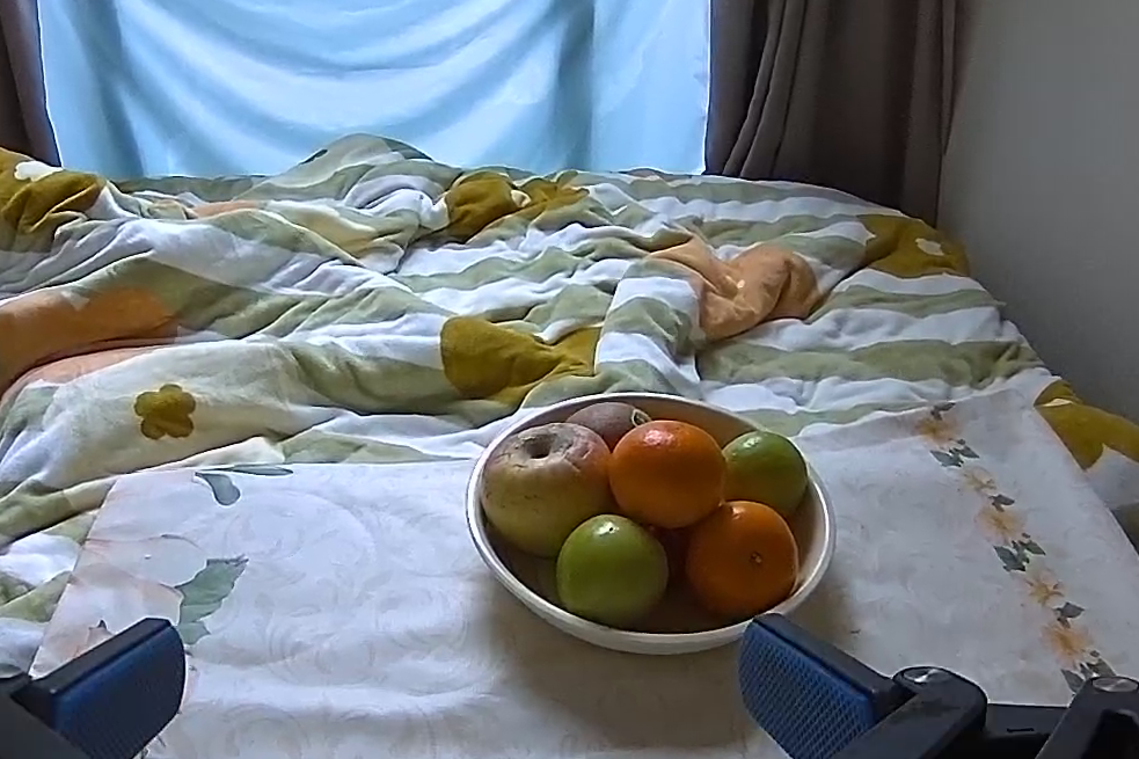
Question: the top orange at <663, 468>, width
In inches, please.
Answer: It measures about 2.3 in.

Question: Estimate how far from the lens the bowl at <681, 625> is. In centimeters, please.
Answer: Approximately 40.3 cm.

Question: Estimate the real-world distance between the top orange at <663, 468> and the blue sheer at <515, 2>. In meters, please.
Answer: Approximately 1.329 m.

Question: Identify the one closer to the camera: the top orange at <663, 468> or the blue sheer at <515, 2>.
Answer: The top orange, I think.

